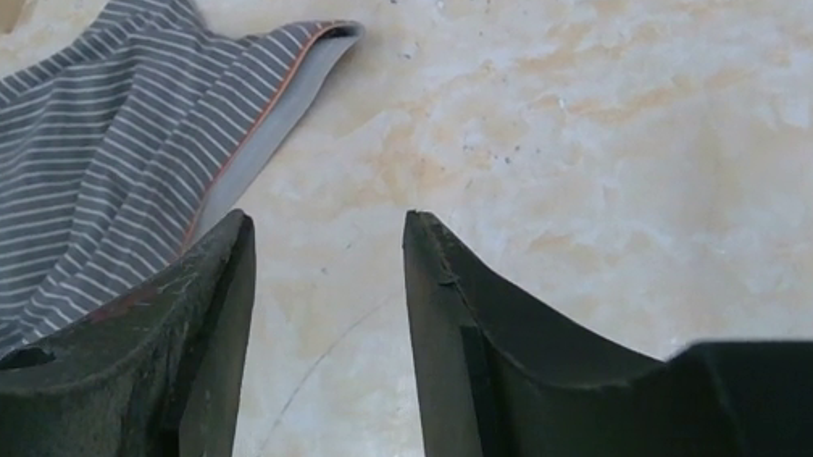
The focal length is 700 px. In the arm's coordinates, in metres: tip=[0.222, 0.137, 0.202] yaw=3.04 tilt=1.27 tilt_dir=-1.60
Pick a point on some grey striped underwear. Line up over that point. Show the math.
Grey striped underwear: pixel (110, 147)
Going straight down, the gripper lands at: (432, 333)
Error right in the picture ≈ -0.160 m
Error up in the picture ≈ 0.094 m
Picture right, in the arm's axes = (cos(yaw), sin(yaw)) = (cos(3.04), sin(3.04)) = (-0.995, 0.101)
Picture up, in the arm's axes = (-sin(yaw), cos(yaw)) = (-0.101, -0.995)
Move = error right × picture right + error up × picture up = -0.160 × (-0.995, 0.101) + 0.094 × (-0.101, -0.995) = (0.150, -0.110) m
Goal = tip + move = (0.222, 0.137) + (0.150, -0.110) = (0.372, 0.027) m
Distance to move = √(0.150² + (-0.110)²) = 0.186 m
Already lined up (within 0.02 m)? 0.186 ≥ 0.02, so no
